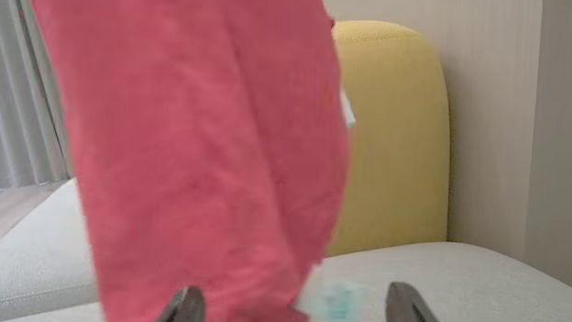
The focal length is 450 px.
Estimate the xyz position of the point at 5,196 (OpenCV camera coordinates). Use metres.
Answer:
(-1.953, 0.251, 3.147)

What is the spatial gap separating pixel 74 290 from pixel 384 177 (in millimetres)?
521

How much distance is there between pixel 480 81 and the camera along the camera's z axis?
2.191 ft

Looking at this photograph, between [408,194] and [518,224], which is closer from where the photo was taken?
[518,224]

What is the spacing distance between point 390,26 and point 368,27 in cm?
3.5

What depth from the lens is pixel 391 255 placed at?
57.0 centimetres

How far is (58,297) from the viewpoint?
27.51 inches

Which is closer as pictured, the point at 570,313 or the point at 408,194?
the point at 570,313

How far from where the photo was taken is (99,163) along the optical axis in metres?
0.146

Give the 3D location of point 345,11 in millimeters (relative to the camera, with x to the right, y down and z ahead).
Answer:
(149, -368, 1197)

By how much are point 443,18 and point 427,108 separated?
0.169m

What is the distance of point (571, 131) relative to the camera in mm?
590

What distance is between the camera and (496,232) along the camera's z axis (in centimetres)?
64.6

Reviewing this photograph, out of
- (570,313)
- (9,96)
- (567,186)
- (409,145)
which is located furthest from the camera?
(9,96)

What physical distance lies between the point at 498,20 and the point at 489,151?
175 mm

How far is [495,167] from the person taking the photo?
0.644 m

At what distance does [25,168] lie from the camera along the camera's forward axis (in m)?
3.527
